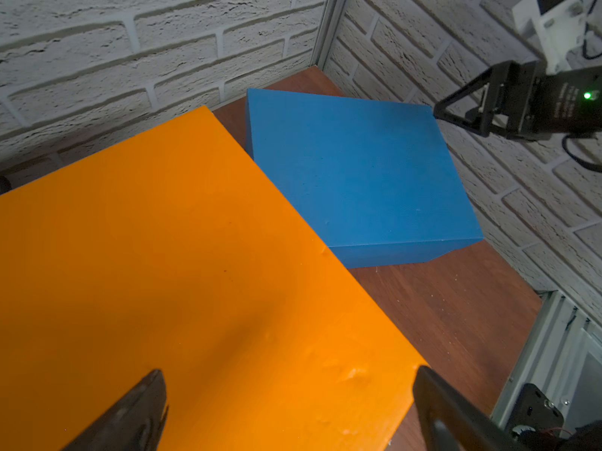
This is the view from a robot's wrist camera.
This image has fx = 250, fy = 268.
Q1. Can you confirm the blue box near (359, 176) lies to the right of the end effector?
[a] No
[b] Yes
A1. b

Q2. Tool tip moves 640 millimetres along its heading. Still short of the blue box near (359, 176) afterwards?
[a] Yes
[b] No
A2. b

